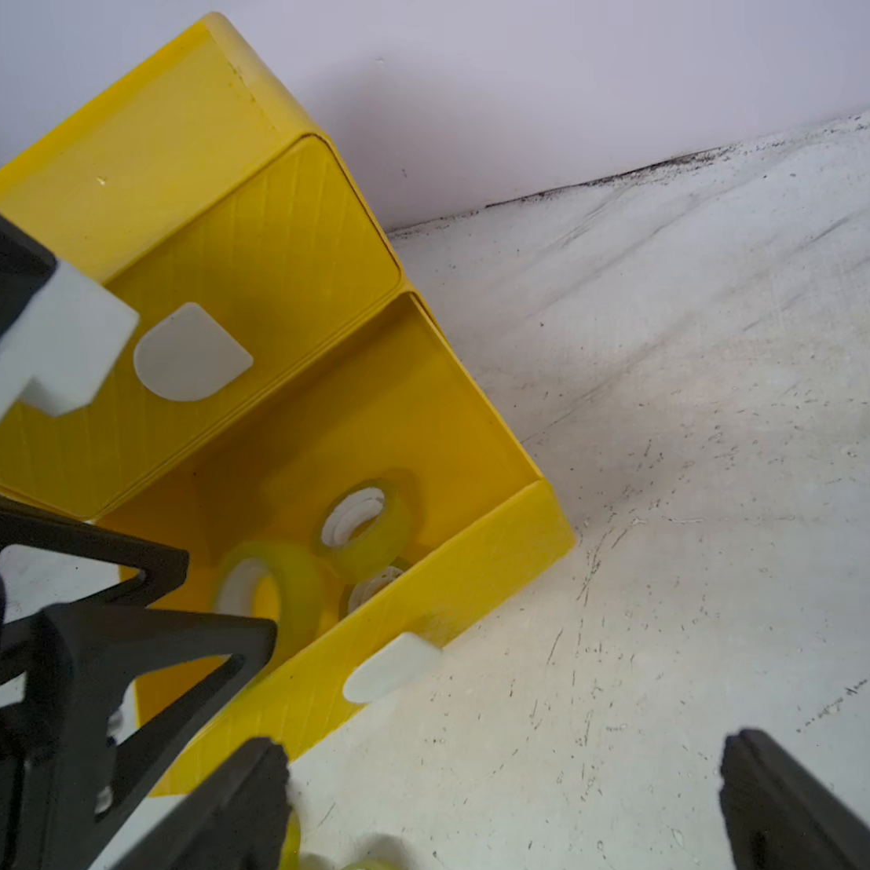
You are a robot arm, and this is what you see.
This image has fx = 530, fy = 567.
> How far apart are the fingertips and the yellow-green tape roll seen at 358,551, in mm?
164 millimetres
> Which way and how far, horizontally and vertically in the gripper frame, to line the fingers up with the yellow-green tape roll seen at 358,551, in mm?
66 millimetres to the left; 57 millimetres down
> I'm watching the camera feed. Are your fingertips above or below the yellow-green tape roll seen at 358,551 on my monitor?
below
